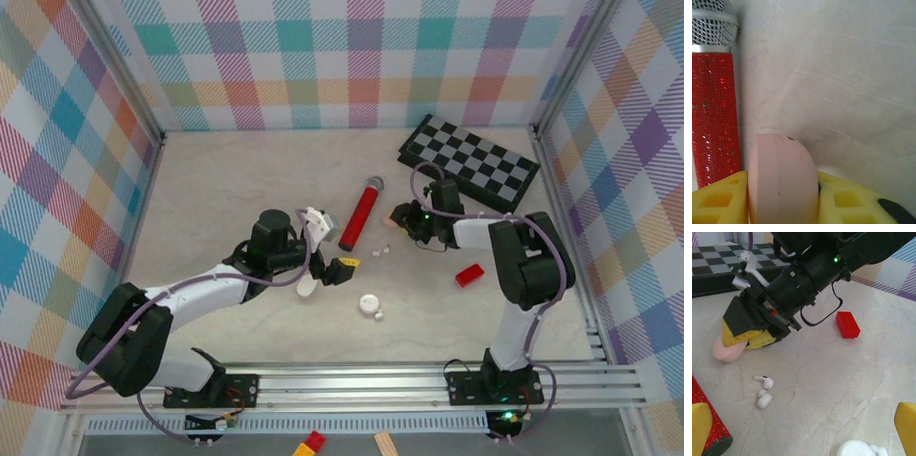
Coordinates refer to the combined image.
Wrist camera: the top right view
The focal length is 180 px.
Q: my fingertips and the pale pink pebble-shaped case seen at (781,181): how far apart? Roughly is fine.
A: Something like 3 centimetres.
